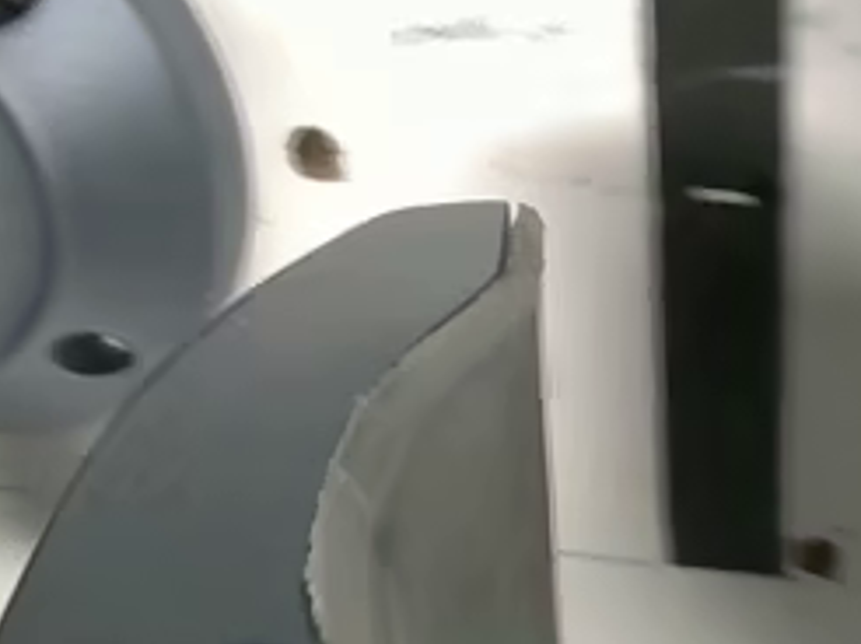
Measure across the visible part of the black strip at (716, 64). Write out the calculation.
Real span ~ 1.9 cm
Edges: (649, 64), (785, 64)
Span in pixels = 785 - 649 = 136 px
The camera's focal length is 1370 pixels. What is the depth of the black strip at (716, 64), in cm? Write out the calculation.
Depth = focal length * real span / span in pixels = 1370 * 1.9 / 136 = 19.1 cm
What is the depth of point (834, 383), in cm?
20.8
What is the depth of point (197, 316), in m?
0.219
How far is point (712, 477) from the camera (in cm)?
22.3
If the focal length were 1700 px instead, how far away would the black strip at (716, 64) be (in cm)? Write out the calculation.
Depth = focal length * real span / span in pixels = 1700 * 1.9 / 136 = 23.8 cm
